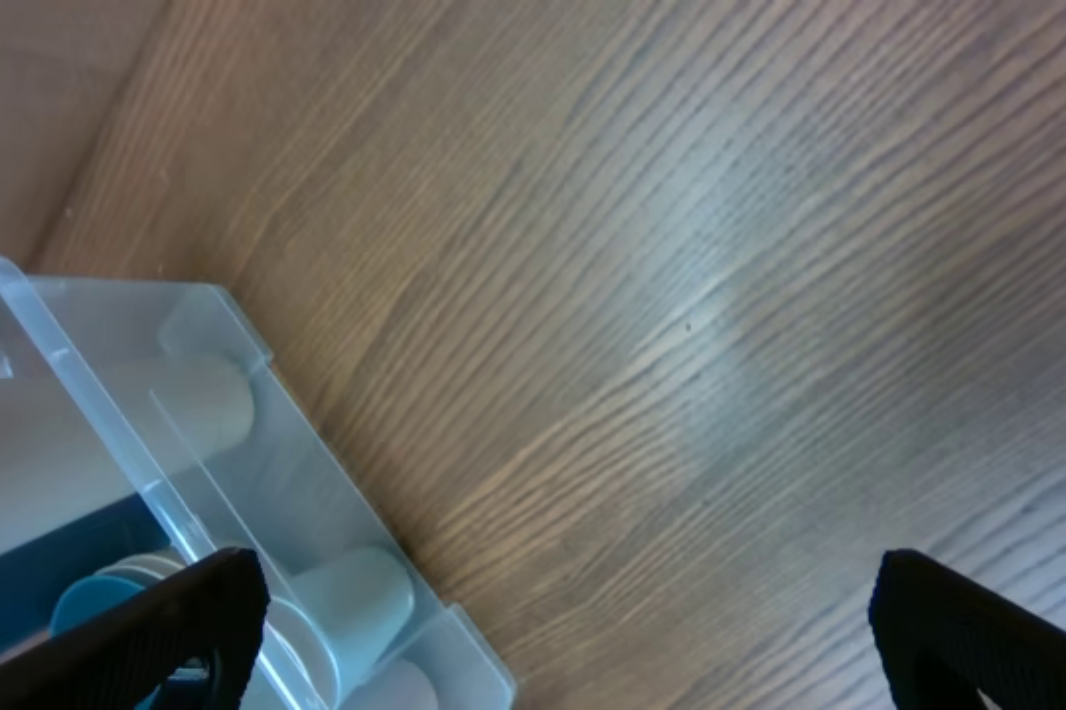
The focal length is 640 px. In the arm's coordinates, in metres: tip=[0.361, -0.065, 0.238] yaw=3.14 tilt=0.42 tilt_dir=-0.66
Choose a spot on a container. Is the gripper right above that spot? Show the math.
Container: at (245, 486)
Where the gripper would land: (725, 341)
Offset right in the picture ≈ -0.251 m
Offset up in the picture ≈ -0.087 m
Picture right, in the arm's axes = (cos(yaw), sin(yaw)) = (cos(3.14), sin(3.14)) = (-1.000, 0.002)
Picture up, in the arm's axes = (-sin(yaw), cos(yaw)) = (-0.002, -1.000)
Move = offset right × picture right + offset up × picture up = -0.251 × (-1.000, 0.002) + (-0.087) × (-0.002, -1.000) = (0.251, 0.086) m
New position = tip + move = (0.361, -0.065) + (0.251, 0.086) = (0.612, 0.021) m
Distance to move = √(0.251² + 0.086²) = 0.265 m
Lined up (within 0.02 m)? 0.265 ≥ 0.02, so no
